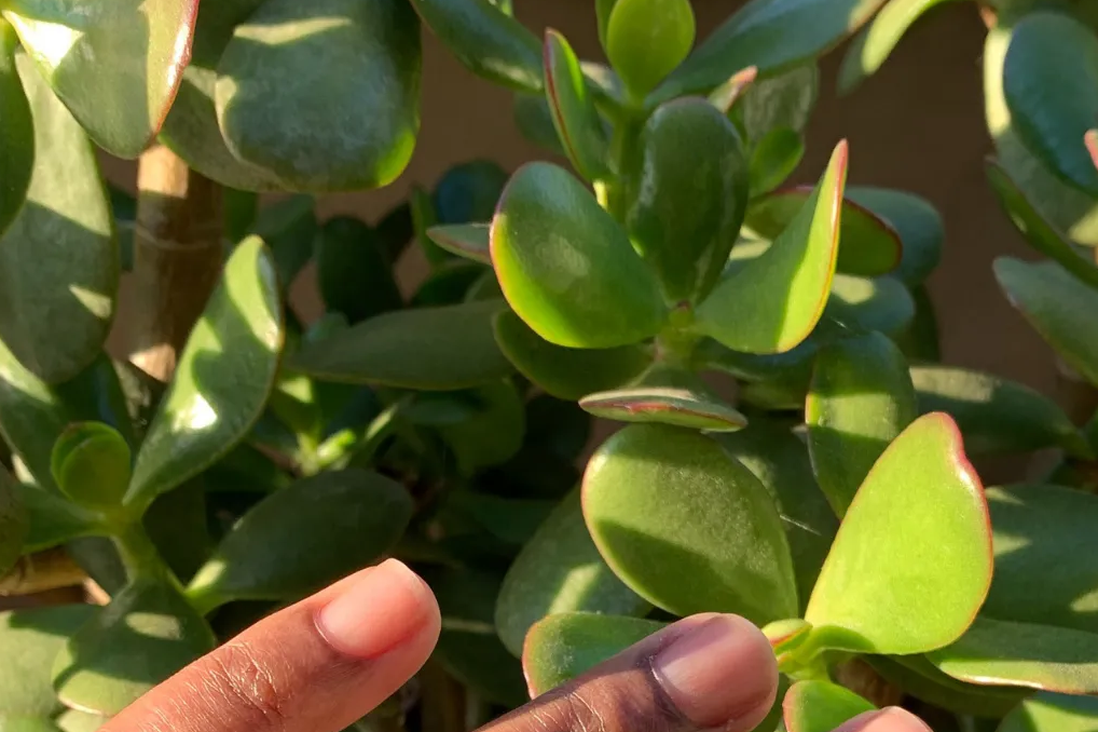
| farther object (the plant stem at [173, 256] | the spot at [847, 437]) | The plant stem at [173, 256] |
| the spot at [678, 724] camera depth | 10.6in |
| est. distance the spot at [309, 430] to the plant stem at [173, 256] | 1.6in |
